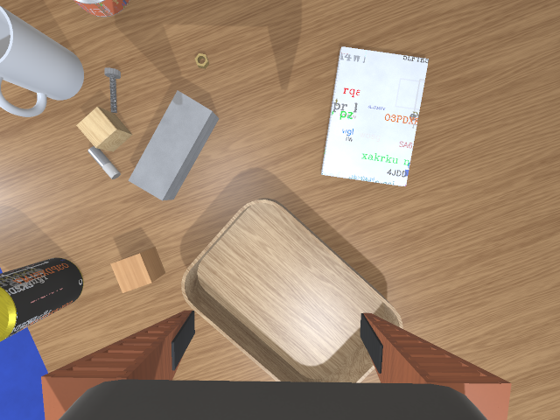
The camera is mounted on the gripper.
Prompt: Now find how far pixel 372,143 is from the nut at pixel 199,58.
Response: Roughly 10.5 inches in a straight line.

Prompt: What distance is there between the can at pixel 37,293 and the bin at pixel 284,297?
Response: The distance is about 12.3 inches.

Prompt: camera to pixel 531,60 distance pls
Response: Its depth is about 14.7 inches.

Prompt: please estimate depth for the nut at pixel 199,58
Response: Maybe 14.8 inches.

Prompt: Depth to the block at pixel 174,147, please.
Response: I'd estimate 13.9 inches.

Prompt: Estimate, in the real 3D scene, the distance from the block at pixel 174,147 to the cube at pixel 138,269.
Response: Around 6.7 inches, point to point.

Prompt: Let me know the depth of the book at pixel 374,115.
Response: The depth is 14.6 inches.

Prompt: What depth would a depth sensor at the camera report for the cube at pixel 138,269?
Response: 14.2 inches or so.

